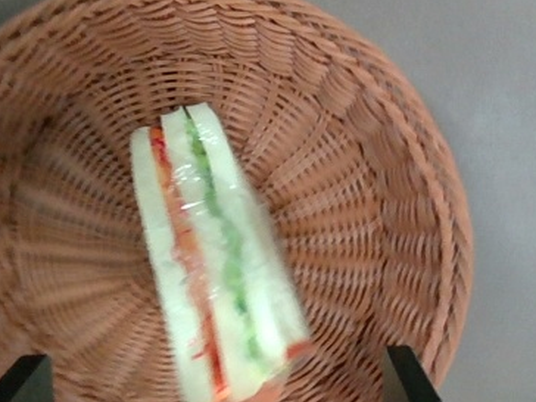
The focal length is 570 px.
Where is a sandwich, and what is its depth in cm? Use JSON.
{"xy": [217, 267], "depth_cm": 24.2}
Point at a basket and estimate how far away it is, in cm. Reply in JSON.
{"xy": [415, 171], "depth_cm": 28.3}
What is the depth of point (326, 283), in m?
0.326
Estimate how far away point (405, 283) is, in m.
0.312
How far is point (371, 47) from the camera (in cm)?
26.9
